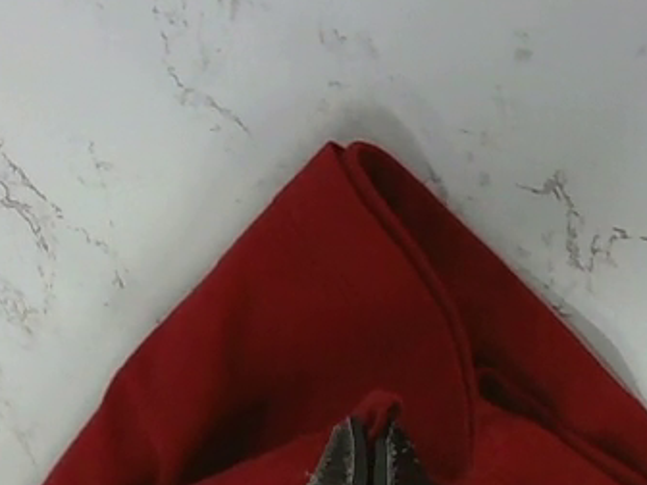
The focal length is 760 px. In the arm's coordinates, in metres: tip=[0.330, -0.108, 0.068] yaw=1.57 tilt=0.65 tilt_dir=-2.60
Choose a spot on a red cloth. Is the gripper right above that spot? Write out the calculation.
Red cloth: pixel (355, 293)
Spot straight below the gripper: (442, 367)
Error right in the picture ≈ -0.023 m
Error up in the picture ≈ 0.018 m
Picture right, in the arm's axes = (cos(yaw), sin(yaw)) = (cos(1.57), sin(1.57)) = (0.001, 1.000)
Picture up, in the arm's axes = (-sin(yaw), cos(yaw)) = (-1.000, 0.001)
Move = error right × picture right + error up × picture up = -0.023 × (0.001, 1.000) + 0.018 × (-1.000, 0.001) = (-0.018, -0.023) m
New position = tip + move = (0.330, -0.108) + (-0.018, -0.023) = (0.312, -0.131) m
Distance to move = √((-0.018)² + (-0.023)²) = 0.029 m
Lined up (within 0.02 m)? 0.029 ≥ 0.02, so no
